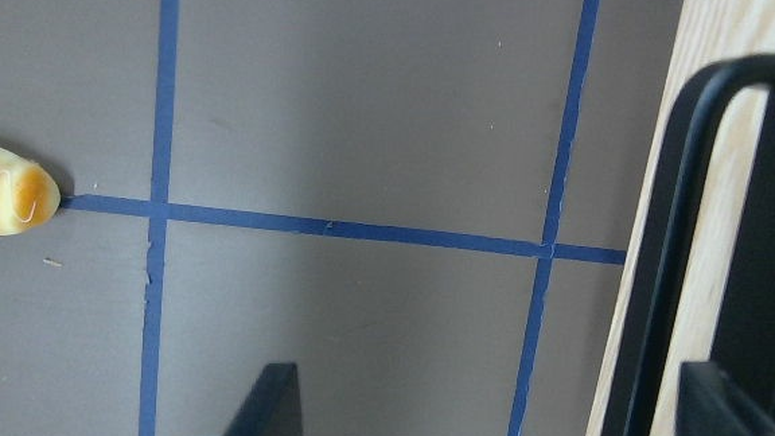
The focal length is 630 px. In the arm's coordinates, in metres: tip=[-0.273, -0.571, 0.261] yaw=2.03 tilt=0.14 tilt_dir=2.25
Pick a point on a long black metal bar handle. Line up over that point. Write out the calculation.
Long black metal bar handle: at (707, 93)
Where the gripper would land: (418, 222)
Gap right in the picture: about 0.044 m
Gap up in the picture: about 0.070 m
Picture right, in the arm's axes = (cos(yaw), sin(yaw)) = (cos(2.03), sin(2.03)) = (-0.443, 0.896)
Picture up, in the arm's axes = (-sin(yaw), cos(yaw)) = (-0.896, -0.443)
Move = gap right * picture right + gap up * picture up = 0.044 * (-0.443, 0.896) + 0.070 * (-0.896, -0.443) = (-0.082, 0.008) m
Target = tip + move = (-0.273, -0.571) + (-0.082, 0.008) = (-0.355, -0.563) m
Distance to move = sqrt((-0.082)^2 + 0.008^2) = 0.082 m
Lined up already (within 0.02 m)? 0.082 >= 0.02, so no
